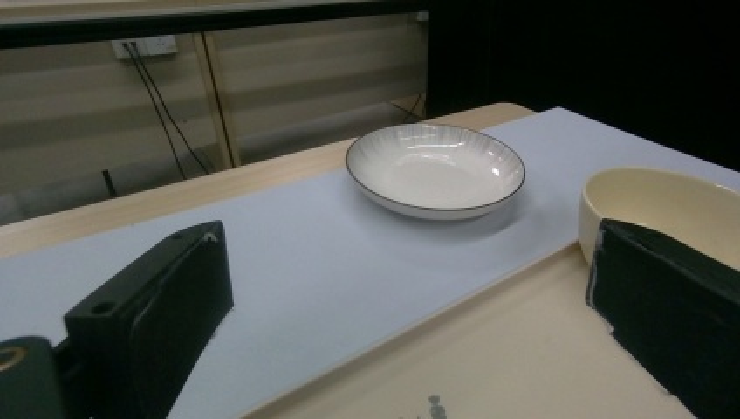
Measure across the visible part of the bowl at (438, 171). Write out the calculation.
Real span ~ 17.3 cm
Edges: (349, 171), (524, 171)
Span in the image = 524 - 349 = 175 px
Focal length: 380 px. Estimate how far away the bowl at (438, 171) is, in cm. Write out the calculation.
Distance from the camera = focal length * real span / span in the image = 380 * 17.3 / 175 = 37.6 cm
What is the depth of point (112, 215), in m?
0.401
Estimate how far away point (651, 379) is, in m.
0.226
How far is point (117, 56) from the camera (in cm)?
113.6
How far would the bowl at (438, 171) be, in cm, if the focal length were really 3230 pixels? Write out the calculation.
Distance from the camera = focal length * real span / span in the image = 3230 * 17.3 / 175 = 319.3 cm
